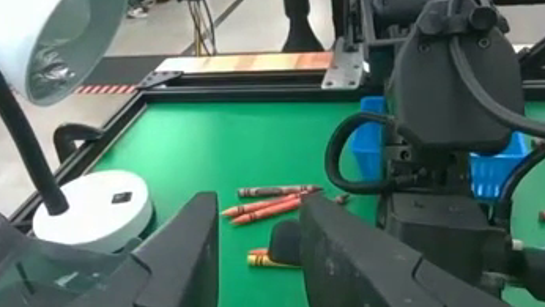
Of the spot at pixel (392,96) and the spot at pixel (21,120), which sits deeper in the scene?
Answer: The spot at pixel (21,120).
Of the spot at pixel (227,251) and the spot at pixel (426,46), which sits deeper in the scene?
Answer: The spot at pixel (227,251).
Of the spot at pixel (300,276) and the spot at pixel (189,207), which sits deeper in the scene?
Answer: The spot at pixel (300,276).
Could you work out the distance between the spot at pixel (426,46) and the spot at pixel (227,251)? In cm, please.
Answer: 29.2 cm.
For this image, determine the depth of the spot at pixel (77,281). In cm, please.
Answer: 44.5 cm.
